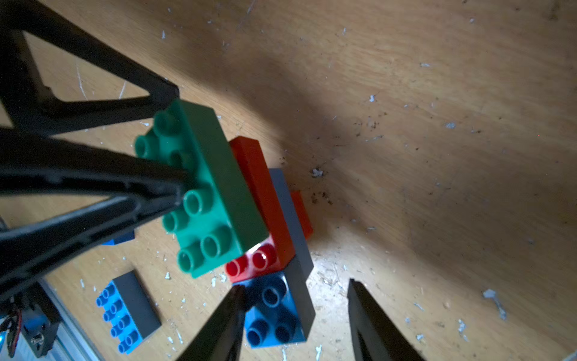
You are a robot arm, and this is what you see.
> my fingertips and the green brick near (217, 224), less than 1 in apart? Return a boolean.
False
